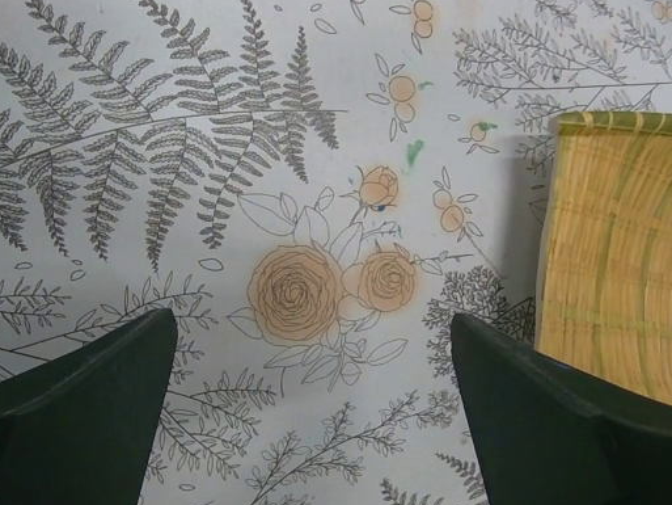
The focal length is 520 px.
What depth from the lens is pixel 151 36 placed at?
0.182 meters

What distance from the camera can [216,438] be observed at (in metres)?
0.193

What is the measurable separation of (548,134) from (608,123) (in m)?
0.033

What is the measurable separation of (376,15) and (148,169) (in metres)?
0.115

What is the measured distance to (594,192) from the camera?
23.3 centimetres

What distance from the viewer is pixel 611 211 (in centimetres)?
24.3

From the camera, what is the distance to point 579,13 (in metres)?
0.262

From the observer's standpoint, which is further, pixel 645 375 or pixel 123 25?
pixel 645 375

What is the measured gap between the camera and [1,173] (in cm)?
16.4

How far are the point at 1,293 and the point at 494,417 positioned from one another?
156mm

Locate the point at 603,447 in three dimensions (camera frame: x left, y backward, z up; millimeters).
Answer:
(-36, -69, -26)

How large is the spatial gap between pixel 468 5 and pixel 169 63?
0.451ft

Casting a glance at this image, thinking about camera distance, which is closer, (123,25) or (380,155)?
(123,25)

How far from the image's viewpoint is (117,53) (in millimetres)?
177

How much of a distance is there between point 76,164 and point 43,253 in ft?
0.106

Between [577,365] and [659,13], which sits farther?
[659,13]

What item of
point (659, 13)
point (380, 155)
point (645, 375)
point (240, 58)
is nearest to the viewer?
point (240, 58)

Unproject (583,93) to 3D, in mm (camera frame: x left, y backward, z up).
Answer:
(-125, -264, 80)

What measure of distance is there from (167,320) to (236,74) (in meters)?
0.100

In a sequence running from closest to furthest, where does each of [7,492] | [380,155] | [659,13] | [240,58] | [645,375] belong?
[7,492] → [240,58] → [380,155] → [645,375] → [659,13]

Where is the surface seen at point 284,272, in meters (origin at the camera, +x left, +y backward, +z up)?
(0.020, -0.203, -0.008)

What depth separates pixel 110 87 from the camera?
0.177m

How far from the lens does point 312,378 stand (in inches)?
8.19
